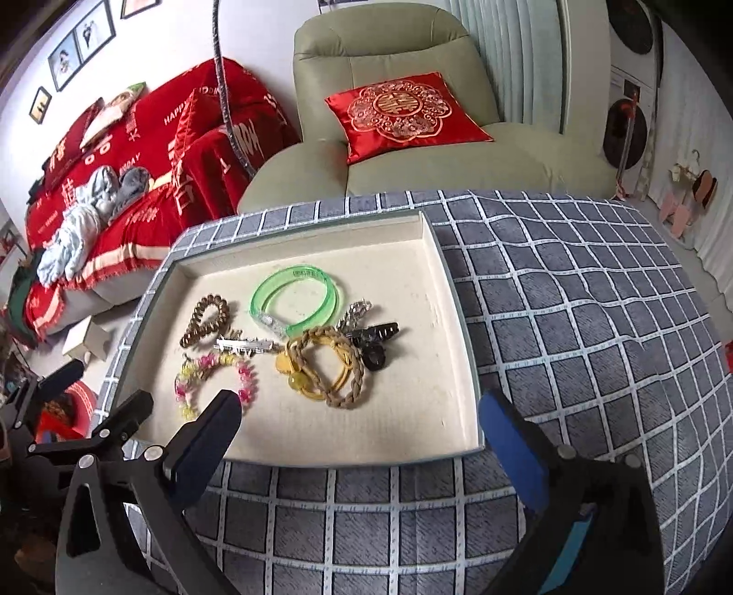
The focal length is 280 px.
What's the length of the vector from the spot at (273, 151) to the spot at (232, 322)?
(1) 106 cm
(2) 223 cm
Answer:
(1)
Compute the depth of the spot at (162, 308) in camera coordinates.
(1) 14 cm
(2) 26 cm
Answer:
(2)
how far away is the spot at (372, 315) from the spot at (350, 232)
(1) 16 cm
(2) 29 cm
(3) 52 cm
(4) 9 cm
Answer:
(4)
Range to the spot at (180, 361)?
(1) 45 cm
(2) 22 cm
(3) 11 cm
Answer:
(2)
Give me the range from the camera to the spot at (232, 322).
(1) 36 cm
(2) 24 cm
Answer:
(2)
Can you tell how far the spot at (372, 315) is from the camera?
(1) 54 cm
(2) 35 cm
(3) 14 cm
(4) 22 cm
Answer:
(4)
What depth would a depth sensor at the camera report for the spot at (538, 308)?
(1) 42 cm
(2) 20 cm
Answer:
(2)
